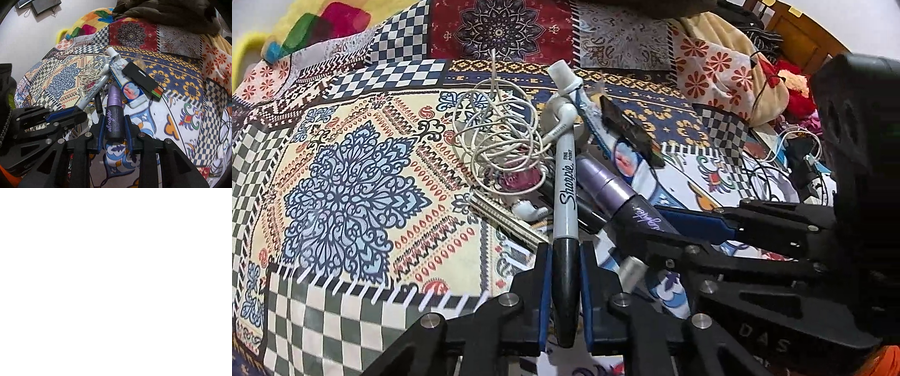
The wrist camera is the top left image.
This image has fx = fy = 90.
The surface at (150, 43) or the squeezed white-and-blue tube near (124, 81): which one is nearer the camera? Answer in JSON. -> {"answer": "squeezed white-and-blue tube near (124, 81)"}
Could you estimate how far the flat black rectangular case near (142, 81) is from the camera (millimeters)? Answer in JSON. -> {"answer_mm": 128}
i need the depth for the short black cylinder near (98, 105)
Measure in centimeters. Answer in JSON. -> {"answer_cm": 13.2}
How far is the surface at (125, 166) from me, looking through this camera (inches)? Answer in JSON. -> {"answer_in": 3.6}
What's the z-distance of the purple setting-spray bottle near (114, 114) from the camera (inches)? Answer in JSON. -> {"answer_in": 4.3}
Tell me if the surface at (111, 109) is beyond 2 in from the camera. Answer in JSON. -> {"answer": true}
